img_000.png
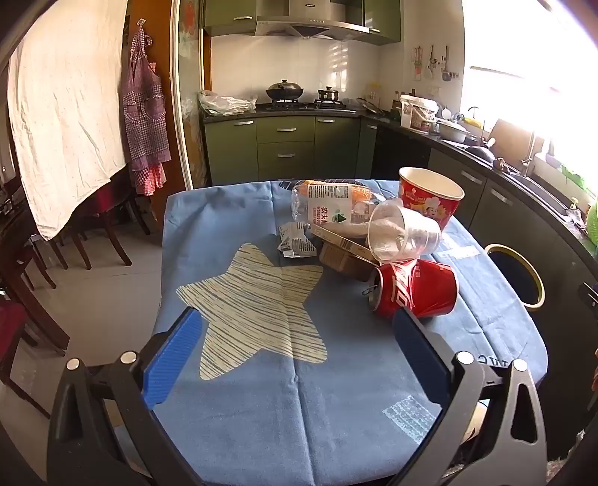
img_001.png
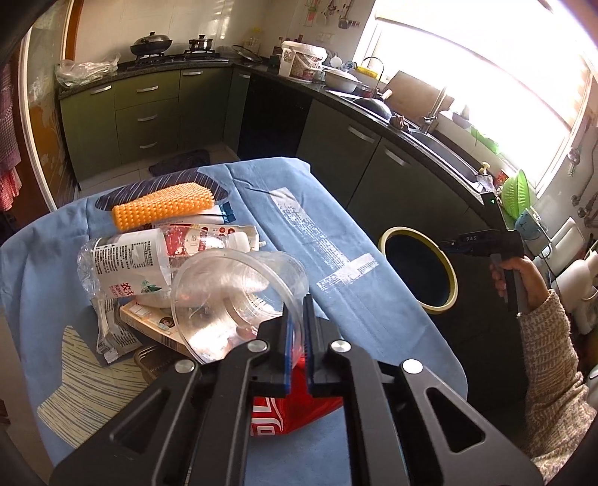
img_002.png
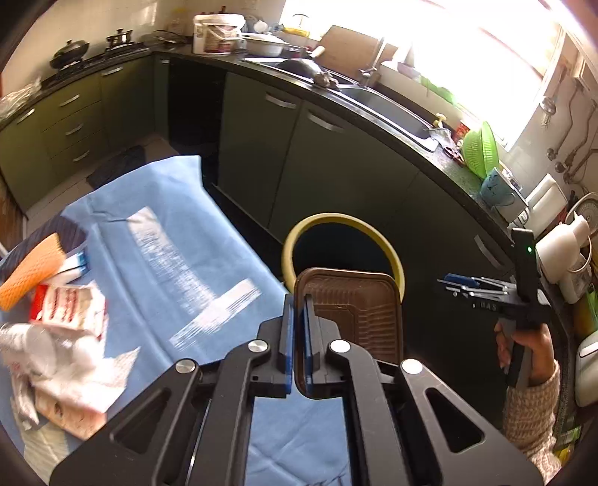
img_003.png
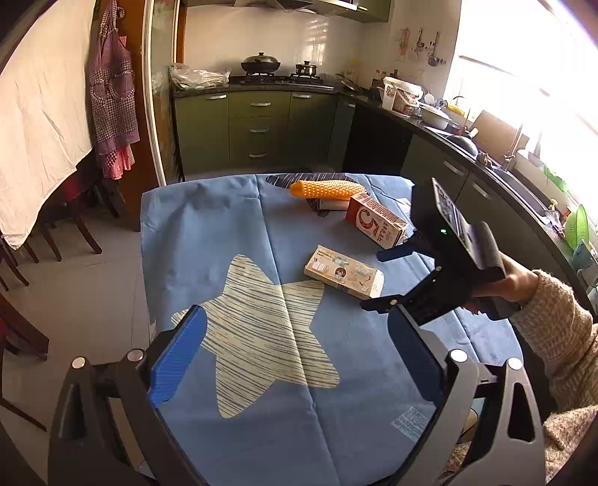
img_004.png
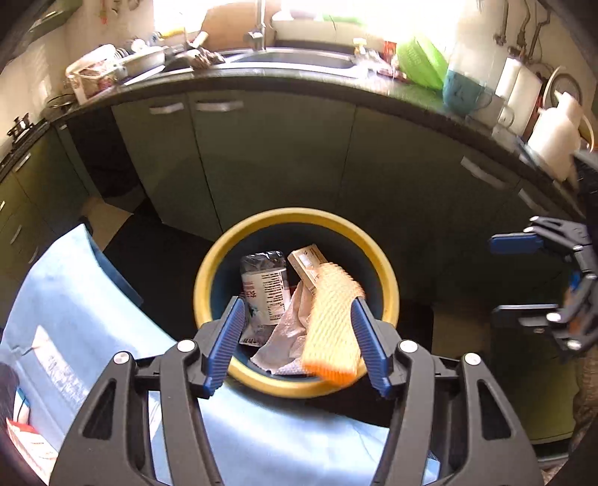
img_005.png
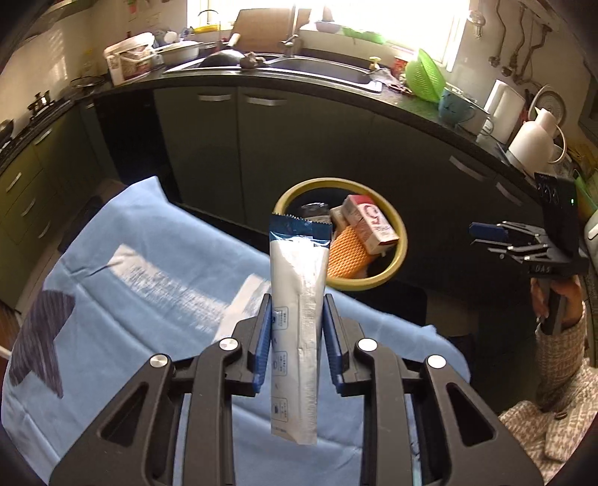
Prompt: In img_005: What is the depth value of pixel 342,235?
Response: 399 mm.

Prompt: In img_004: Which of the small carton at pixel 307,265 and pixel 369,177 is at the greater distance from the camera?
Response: Pixel 369,177.

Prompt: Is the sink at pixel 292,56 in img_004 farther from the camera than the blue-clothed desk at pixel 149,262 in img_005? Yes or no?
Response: Yes.

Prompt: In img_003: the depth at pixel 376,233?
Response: 390 mm.

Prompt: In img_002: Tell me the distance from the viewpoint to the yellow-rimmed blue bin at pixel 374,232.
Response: 449 mm.

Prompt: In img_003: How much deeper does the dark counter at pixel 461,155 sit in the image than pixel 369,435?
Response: 575 mm.

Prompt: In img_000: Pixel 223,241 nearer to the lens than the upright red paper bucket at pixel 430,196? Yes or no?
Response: No.

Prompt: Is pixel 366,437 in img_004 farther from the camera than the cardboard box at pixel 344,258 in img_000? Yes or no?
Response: No.

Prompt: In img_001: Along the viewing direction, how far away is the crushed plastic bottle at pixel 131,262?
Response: 158 mm.

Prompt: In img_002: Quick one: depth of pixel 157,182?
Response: 301 mm.

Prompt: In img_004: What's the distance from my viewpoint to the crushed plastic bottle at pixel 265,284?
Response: 277 mm.

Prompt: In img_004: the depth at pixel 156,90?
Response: 422 mm.

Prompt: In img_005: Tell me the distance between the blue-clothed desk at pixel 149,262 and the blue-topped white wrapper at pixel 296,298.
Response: 224 mm.

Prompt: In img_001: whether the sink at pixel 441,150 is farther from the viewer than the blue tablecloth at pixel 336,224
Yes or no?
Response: Yes.

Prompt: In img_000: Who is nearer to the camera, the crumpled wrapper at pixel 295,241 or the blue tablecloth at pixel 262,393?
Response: The blue tablecloth.

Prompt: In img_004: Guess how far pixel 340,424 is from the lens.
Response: 172 mm.

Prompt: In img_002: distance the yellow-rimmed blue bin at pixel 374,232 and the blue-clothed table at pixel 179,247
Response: 358 mm.

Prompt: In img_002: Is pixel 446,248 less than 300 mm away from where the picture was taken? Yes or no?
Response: No.

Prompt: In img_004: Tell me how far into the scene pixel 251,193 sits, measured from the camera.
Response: 650 mm.

